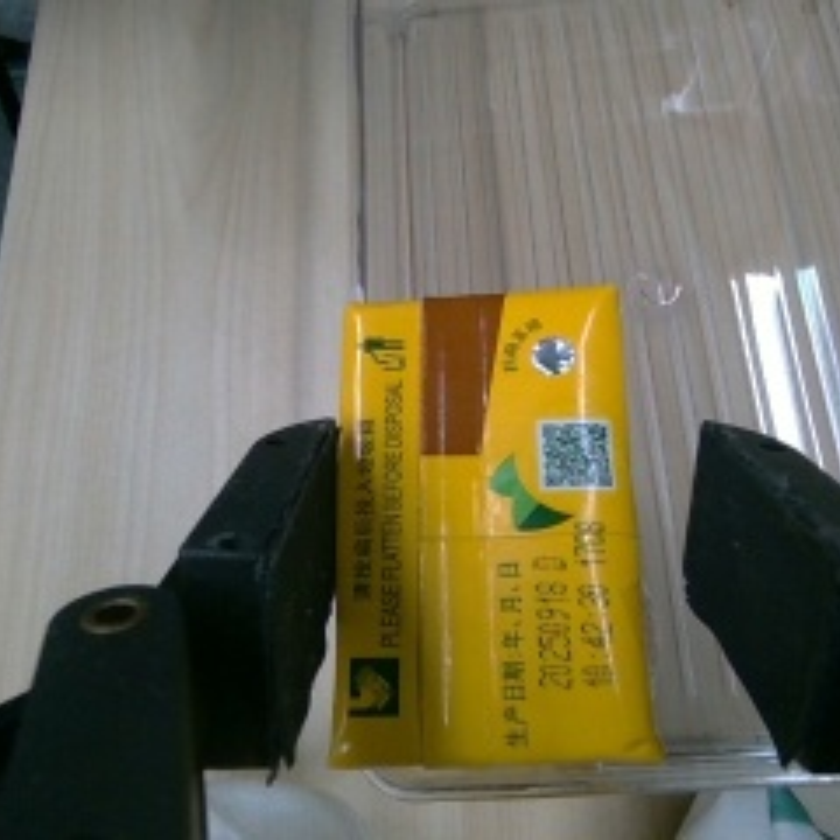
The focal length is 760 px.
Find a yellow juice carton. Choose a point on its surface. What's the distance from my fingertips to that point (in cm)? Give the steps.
Where the fingertips would meet: pixel (500, 464), depth ≈ 11.2 cm
Yellow juice carton: pixel (488, 589), depth ≈ 9.5 cm
Forward = object depth − fingertip depth = 9.5 − 11.2 = -1.7 cm
Right of the fingertips ≈ -0.3 cm
Down from the fingertips ≈ 1.5 cm
Straight-line distance = √(forward² + right² + down²) = √((-1.7)² + (-0.3)² + 1.5²) = 2.3 cm
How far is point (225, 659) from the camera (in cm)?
6.8
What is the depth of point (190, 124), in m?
0.274
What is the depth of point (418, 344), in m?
0.108
